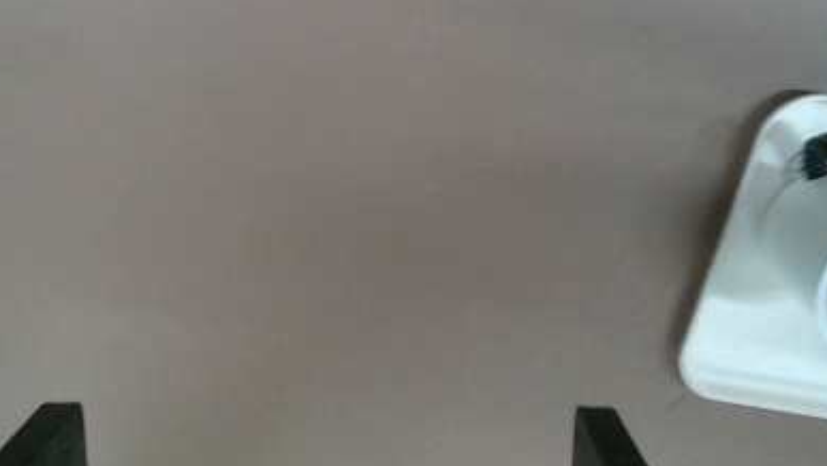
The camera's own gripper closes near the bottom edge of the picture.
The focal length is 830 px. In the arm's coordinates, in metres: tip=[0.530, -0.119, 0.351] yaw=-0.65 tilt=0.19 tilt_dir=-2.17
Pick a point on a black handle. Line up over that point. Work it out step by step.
Black handle: at (823, 150)
Spot straight below the gripper: (357, 78)
Gap right in the image ≈ 0.270 m
Gap up in the image ≈ -0.040 m
Image right, in the arm's axes = (cos(yaw), sin(yaw)) = (cos(-0.65), sin(-0.65)) = (0.796, -0.605)
Image up, in the arm's axes = (-sin(yaw), cos(yaw)) = (0.605, 0.796)
Move = gap right × image right + gap up × image up = 0.270 × (0.796, -0.605) + (-0.040) × (0.605, 0.796) = (0.191, -0.195) m
Goal = tip + move = (0.530, -0.119) + (0.191, -0.195) = (0.721, -0.314) m
Distance to move = √(0.191² + (-0.195)²) = 0.273 m
Lined up before moving (within 0.02 m)? 0.273 ≥ 0.02, so no
